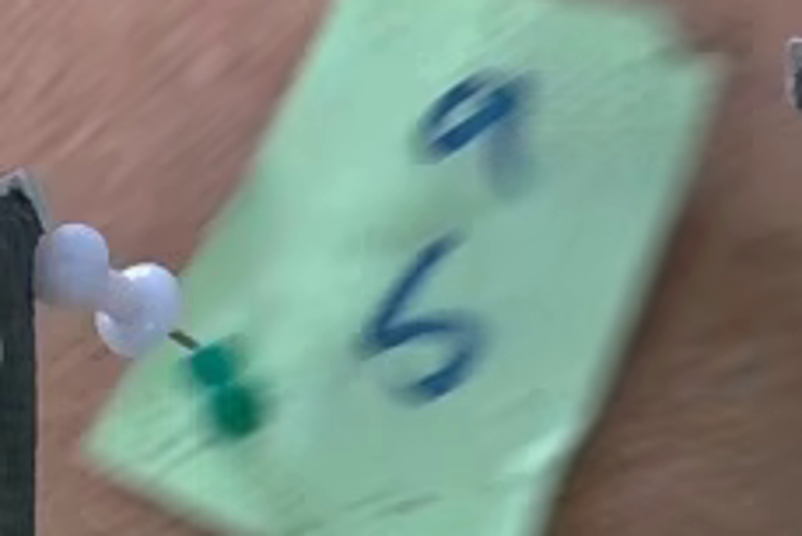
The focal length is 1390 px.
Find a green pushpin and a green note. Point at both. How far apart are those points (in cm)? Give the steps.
Green pushpin: pixel (215, 362), depth ≈ 16.9 cm
Green note: pixel (432, 250), depth ≈ 17.4 cm
Gap in the image plane ≈ 3.0 cm
Depth gap = 17.4 - 16.9 = 0.5 cm
Straight-line distance = √(gap in the image plane² + depth gap²) = √(3.0² + 0.5²) = 3.0 cm
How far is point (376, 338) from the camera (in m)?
0.169
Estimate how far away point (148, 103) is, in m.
0.192
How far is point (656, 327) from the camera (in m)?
0.166
